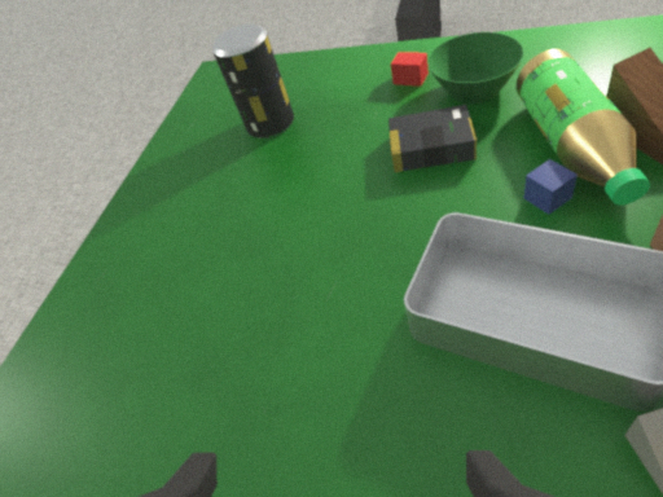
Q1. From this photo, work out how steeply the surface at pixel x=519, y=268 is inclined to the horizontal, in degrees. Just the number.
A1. 0

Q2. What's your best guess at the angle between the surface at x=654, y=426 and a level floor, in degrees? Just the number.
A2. 28

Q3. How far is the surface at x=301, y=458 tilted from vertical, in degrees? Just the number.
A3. 90

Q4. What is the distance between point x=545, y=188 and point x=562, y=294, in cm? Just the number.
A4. 9.9

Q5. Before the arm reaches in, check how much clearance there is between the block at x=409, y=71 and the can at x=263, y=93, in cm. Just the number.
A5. 13.6

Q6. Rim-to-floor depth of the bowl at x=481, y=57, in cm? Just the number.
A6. 4.0

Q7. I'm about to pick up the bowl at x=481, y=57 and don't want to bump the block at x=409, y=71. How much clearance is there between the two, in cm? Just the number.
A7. 1.9

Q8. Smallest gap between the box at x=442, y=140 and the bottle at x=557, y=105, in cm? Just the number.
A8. 5.6

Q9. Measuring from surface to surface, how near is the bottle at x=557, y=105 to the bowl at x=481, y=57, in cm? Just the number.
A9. 1.0

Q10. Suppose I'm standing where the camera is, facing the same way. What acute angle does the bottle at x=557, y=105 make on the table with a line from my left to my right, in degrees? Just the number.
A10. 84

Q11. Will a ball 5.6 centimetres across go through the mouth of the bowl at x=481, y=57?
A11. Yes

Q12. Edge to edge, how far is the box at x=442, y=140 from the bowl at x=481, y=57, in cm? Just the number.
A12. 1.9

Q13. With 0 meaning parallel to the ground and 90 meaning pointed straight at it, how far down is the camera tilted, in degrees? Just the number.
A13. 48

